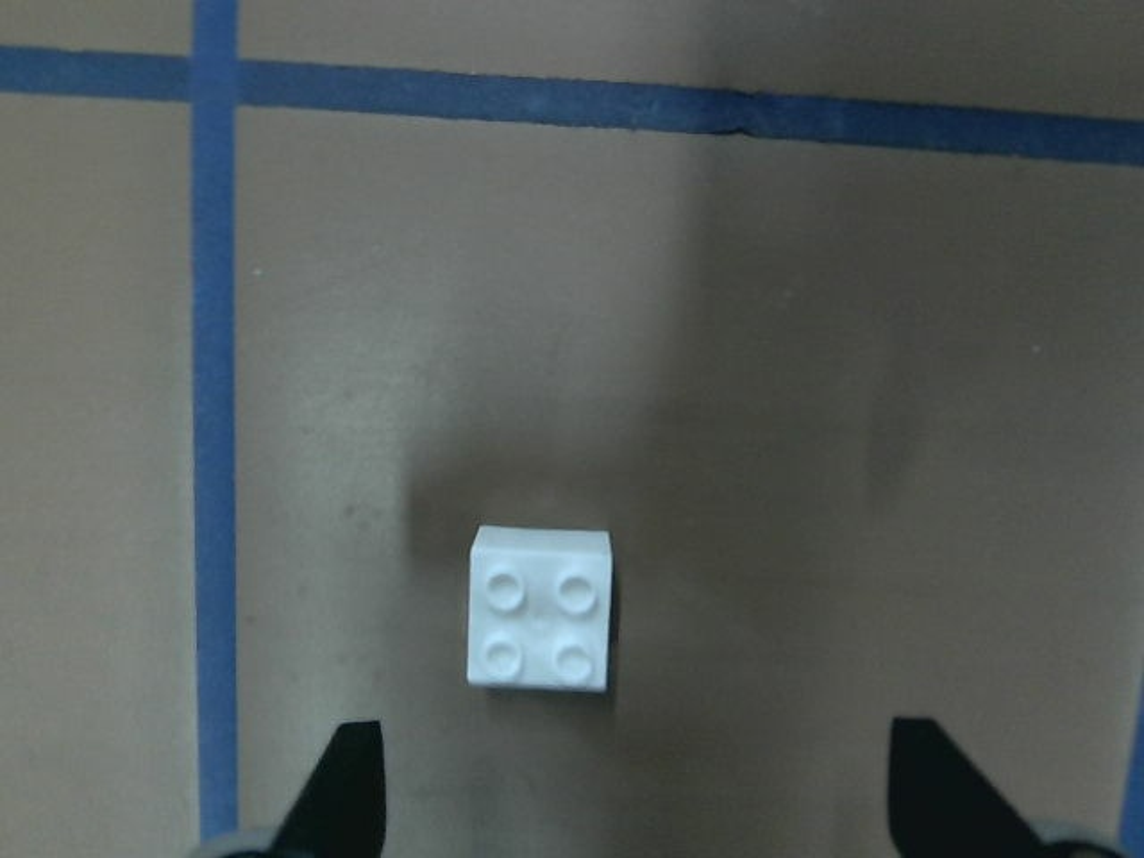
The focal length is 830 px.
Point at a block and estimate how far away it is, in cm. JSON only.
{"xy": [538, 581], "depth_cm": 18.9}
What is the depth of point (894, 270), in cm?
19.6
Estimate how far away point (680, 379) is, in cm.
20.0
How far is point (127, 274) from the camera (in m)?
0.196
